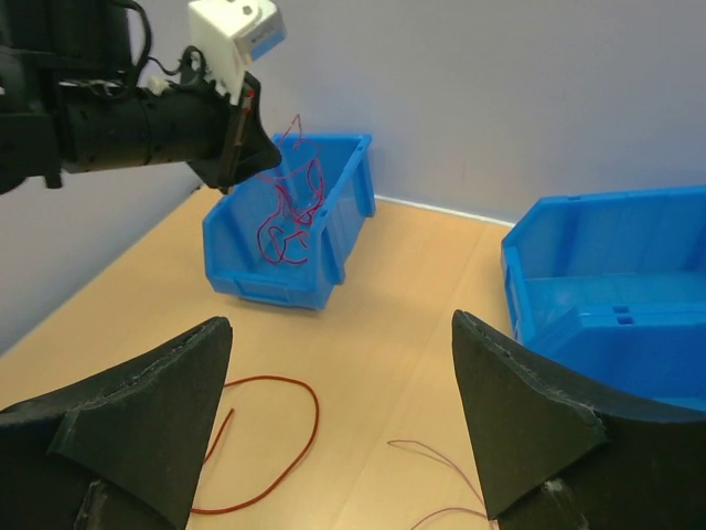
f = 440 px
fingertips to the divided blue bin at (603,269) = 436 millimeters
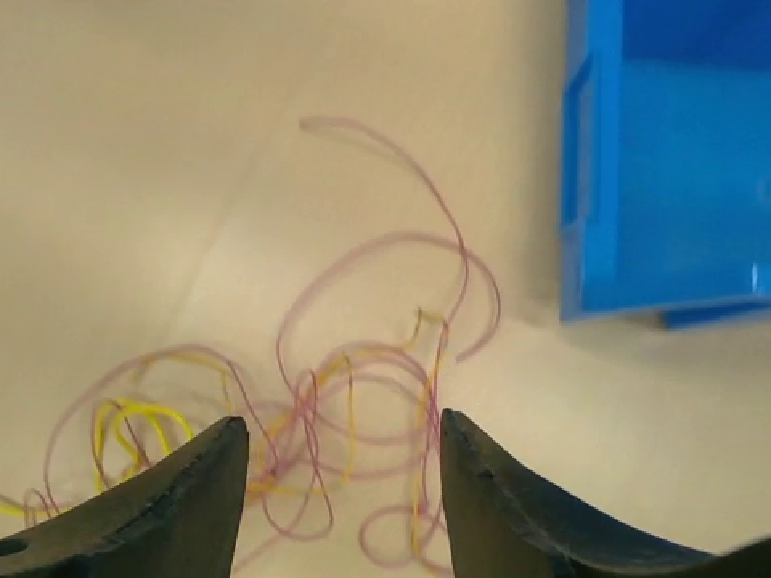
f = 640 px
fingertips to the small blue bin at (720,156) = 279 millimeters
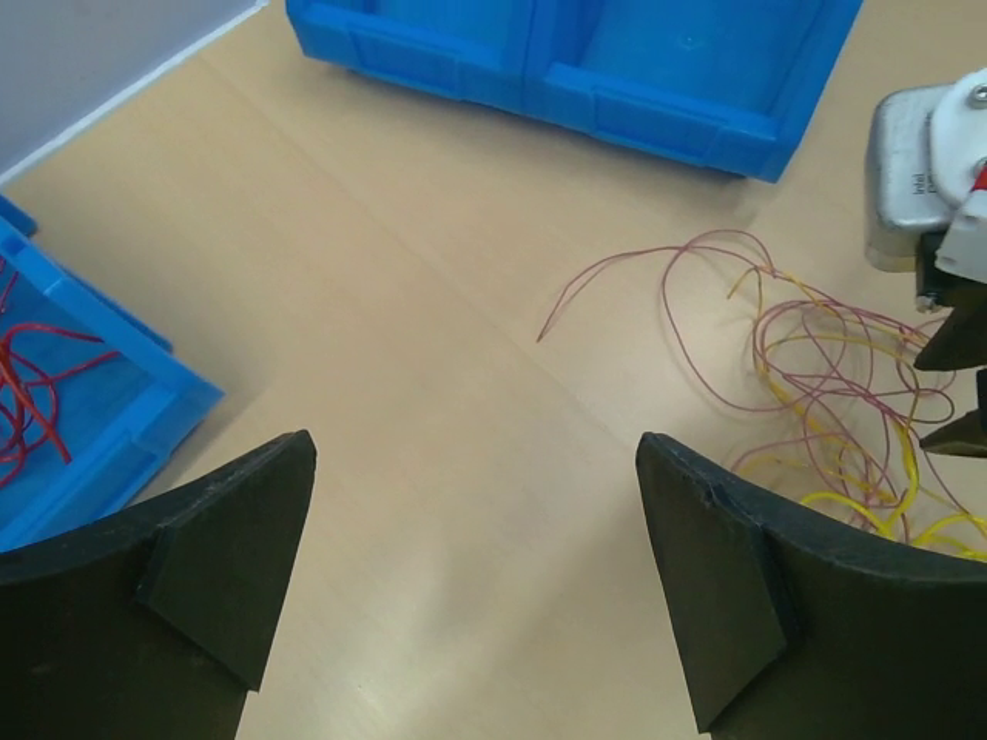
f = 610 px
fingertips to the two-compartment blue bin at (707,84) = 348 millimeters
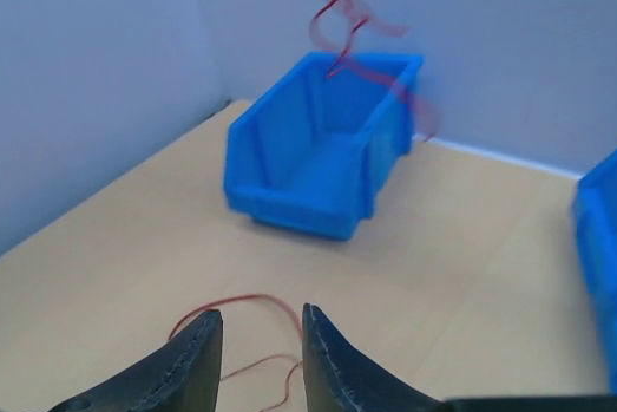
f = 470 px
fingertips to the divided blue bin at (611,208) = 420 millimeters
